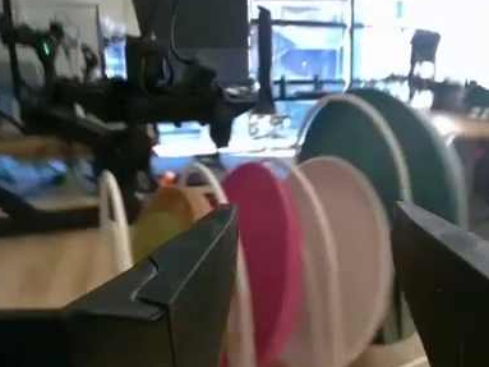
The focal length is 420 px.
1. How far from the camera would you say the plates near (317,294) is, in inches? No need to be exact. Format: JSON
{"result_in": 13}
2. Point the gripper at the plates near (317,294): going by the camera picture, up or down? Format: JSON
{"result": "down"}
